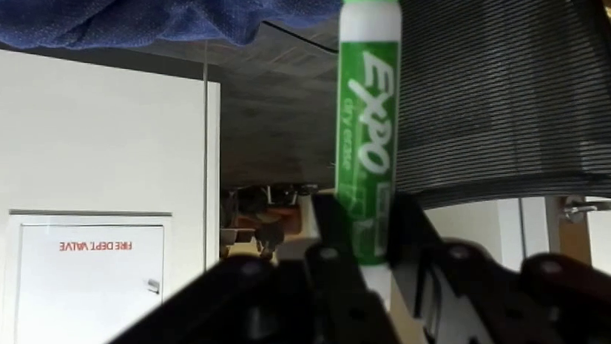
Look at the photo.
Question: Quick sanity check: the spot at (5, 262) more than 3m out from the camera?
Answer: no

Question: Give the pixel coordinates of the marker.
Answer: (368, 95)

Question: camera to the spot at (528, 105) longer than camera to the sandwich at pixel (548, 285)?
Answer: not in the image

